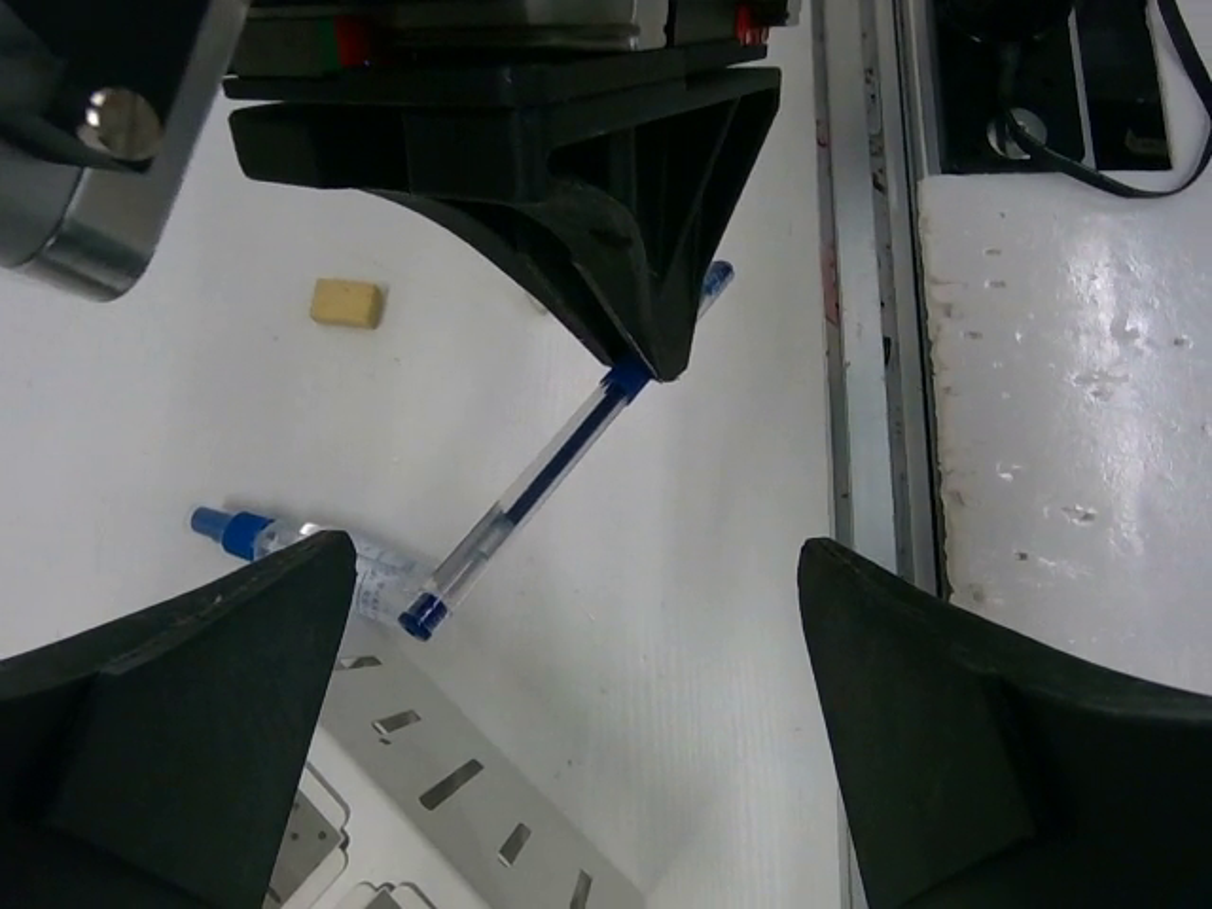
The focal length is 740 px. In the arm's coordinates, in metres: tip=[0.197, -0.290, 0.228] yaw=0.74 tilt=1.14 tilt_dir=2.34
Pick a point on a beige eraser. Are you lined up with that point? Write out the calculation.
Beige eraser: at (351, 303)
Going straight down, the gripper lands at: (620, 614)
Offset right in the image: about -0.137 m
Offset up in the image: about 0.157 m
Image right, in the arm's axes = (cos(yaw), sin(yaw)) = (cos(0.74), sin(0.74)) = (0.738, 0.674)
Image up, in the arm's axes = (-sin(yaw), cos(yaw)) = (-0.674, 0.738)
Move = offset right * image right + offset up * image up = -0.137 * (0.738, 0.674) + 0.157 * (-0.674, 0.738) = (-0.207, 0.024) m
New position = tip + move = (0.197, -0.290) + (-0.207, 0.024) = (-0.010, -0.266) m
Distance to move = sqrt((-0.207)^2 + 0.024^2) = 0.208 m
Lined up (within 0.02 m)? 0.208 >= 0.02, so no
